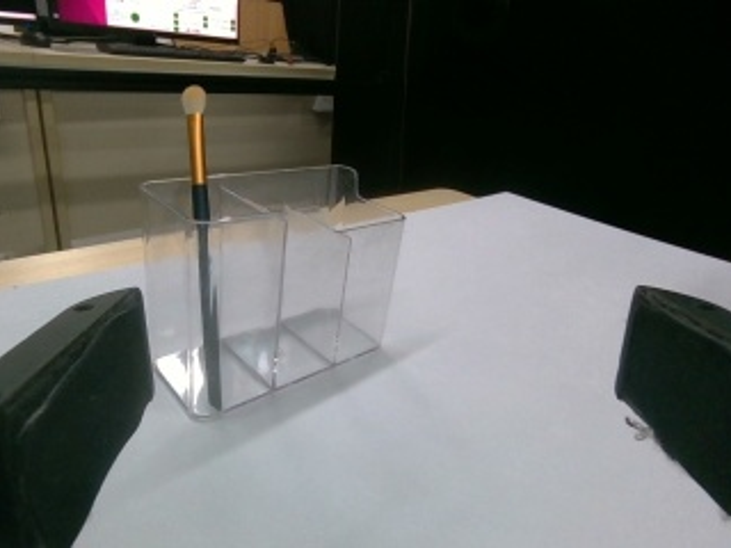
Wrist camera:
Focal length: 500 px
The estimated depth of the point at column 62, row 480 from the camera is six centimetres.
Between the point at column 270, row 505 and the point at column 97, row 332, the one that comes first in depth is the point at column 97, row 332.
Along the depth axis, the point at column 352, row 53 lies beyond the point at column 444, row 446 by one hundred sixteen centimetres.
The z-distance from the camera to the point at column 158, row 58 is one hundred forty centimetres.
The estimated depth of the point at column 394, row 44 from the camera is one hundred forty-five centimetres.
